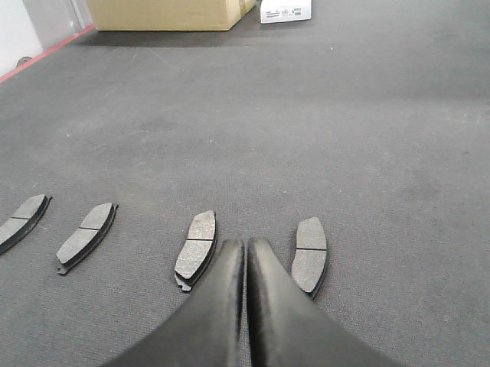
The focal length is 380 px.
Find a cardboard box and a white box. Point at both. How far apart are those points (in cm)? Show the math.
Cardboard box: pixel (111, 14), depth ~ 114.1 cm
White box: pixel (276, 14), depth ~ 104.5 cm
Offset across the image ~ 48.7 cm
Depth offset = 114.1 - 104.5 = 9.6 cm
Straight-line distance = sqrt(offset across the image**2 + depth offset**2) = sqrt(48.7**2 + 9.6**2) = 49.6 cm
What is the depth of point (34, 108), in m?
0.810
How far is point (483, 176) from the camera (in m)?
0.485
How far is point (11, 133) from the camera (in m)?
0.731
